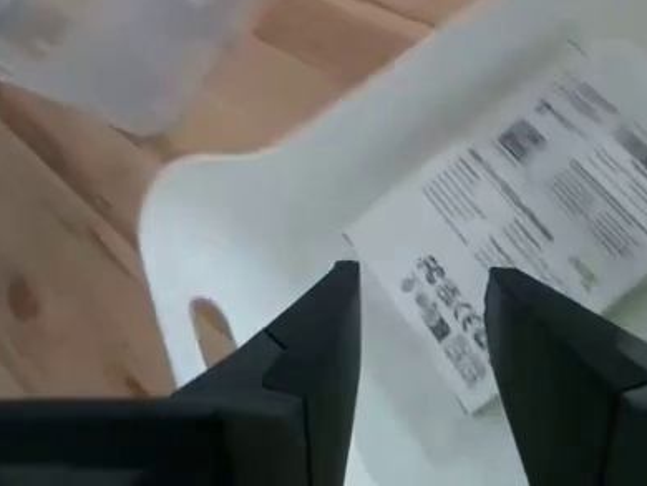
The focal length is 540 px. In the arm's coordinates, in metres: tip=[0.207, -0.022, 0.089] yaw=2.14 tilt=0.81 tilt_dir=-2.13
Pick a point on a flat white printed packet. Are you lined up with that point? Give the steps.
Flat white printed packet: pixel (568, 204)
Where the gripper would land if lowered vertically: (527, 333)
Offset right in the image: about 0.022 m
Offset up in the image: about 0.042 m
Image right, in the arm's axes = (cos(yaw), sin(yaw)) = (cos(2.14), sin(2.14)) = (-0.539, 0.842)
Image up, in the arm's axes = (-sin(yaw), cos(yaw)) = (-0.842, -0.539)
Move = offset right * image right + offset up * image up = 0.022 * (-0.539, 0.842) + 0.042 * (-0.842, -0.539) = (-0.047, -0.004) m
New position = tip + move = (0.207, -0.022) + (-0.047, -0.004) = (0.160, -0.026) m
Length of the move = sqrt((-0.047)^2 + (-0.004)^2) = 0.047 m
Lined up (within 0.02 m)? 0.047 >= 0.02, so no
